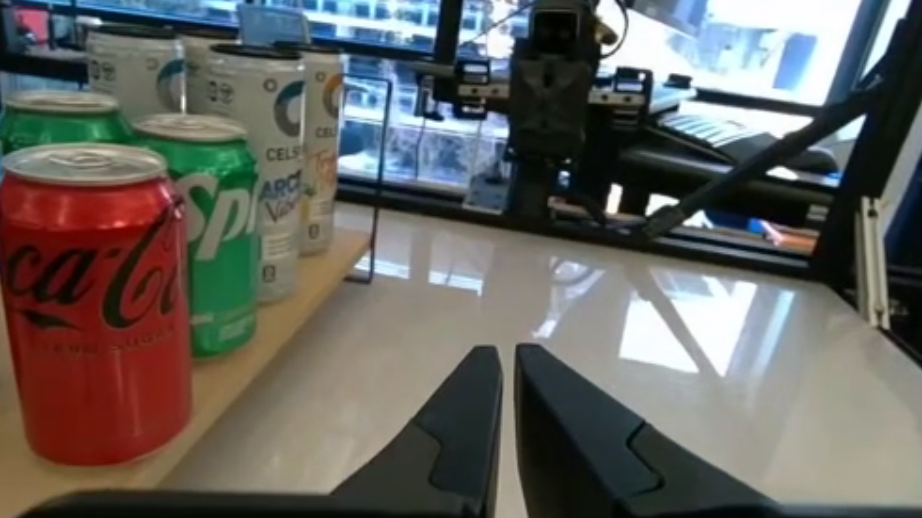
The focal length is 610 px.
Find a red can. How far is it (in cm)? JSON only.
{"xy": [85, 202], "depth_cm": 20.7}
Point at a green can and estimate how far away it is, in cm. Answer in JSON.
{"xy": [53, 117], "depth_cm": 29.4}
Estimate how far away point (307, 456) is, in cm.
34.0
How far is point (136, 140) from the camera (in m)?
0.280
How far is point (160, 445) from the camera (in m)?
0.253
